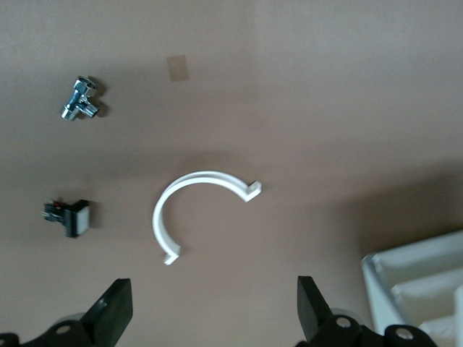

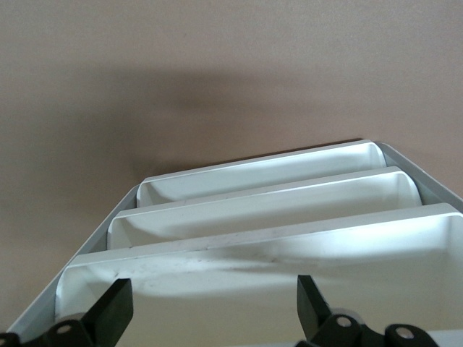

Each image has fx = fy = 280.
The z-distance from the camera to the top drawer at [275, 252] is 17 centimetres.
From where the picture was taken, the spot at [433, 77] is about 26 centimetres away.
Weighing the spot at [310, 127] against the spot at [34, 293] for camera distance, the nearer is the spot at [310, 127].
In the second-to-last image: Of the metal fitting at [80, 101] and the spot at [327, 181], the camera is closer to the metal fitting at [80, 101].
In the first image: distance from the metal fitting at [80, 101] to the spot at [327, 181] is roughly 35 centimetres
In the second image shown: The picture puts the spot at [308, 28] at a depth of 25 centimetres.
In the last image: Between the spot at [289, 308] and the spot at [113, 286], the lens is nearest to the spot at [113, 286].
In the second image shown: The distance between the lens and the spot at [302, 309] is 14 centimetres.
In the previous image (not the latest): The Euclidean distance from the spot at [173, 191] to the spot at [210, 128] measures 10 centimetres.
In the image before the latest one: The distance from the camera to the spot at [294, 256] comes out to 47 centimetres.
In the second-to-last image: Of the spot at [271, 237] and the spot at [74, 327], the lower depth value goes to the spot at [74, 327].
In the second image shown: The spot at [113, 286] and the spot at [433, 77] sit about 31 centimetres from each other.
